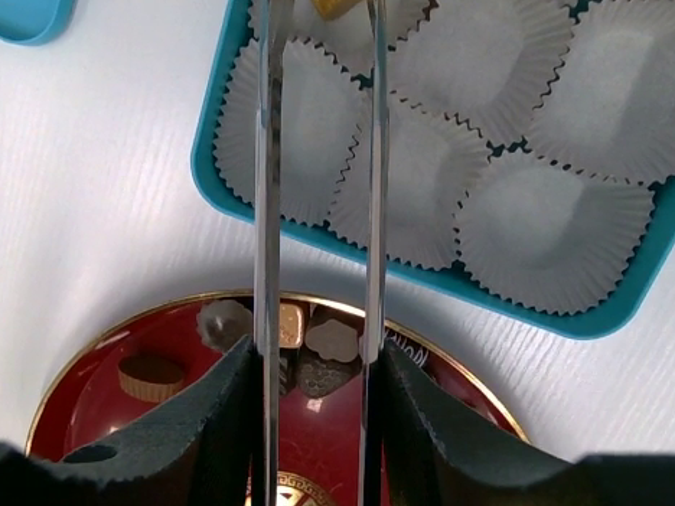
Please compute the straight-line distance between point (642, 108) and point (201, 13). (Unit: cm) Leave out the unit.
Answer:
20
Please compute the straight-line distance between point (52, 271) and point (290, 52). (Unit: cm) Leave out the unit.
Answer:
18
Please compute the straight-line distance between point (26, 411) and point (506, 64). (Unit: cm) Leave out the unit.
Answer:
32
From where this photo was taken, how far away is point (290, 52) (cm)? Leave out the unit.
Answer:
24
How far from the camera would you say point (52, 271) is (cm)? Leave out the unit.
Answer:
30
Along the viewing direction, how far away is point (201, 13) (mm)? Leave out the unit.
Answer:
262
